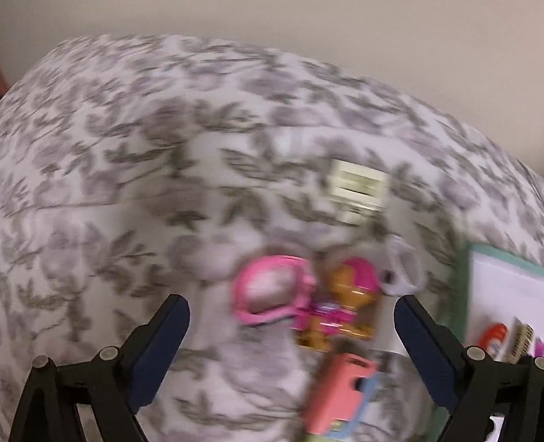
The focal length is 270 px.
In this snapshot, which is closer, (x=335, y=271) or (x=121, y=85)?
(x=335, y=271)

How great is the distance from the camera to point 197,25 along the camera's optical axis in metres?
0.361

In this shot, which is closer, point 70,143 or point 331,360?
point 331,360

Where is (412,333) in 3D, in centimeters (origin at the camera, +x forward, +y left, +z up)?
(8.9, -5.5, -4.4)

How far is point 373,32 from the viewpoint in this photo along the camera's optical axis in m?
0.291

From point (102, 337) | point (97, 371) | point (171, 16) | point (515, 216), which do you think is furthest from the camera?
point (171, 16)

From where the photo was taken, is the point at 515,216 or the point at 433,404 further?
the point at 515,216

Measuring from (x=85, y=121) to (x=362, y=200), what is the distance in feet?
1.161

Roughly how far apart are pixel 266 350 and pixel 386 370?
0.339 feet

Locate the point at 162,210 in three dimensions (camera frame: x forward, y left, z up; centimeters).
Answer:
(23.4, 10.0, 1.0)

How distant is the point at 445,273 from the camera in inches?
8.93

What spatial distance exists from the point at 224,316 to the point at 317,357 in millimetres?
80

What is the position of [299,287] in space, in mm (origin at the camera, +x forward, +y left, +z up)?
(205, -21, -52)

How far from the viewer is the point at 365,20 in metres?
0.281

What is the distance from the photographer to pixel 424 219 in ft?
0.816

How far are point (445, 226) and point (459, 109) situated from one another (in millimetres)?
228

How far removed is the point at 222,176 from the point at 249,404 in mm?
201

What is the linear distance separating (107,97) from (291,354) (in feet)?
1.274

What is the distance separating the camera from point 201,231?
0.230 metres

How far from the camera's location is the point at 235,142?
27.1 cm

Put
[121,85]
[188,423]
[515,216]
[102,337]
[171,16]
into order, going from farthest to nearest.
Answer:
[171,16], [121,85], [515,216], [102,337], [188,423]

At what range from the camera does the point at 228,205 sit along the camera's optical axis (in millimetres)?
240

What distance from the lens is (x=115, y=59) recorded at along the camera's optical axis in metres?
0.345
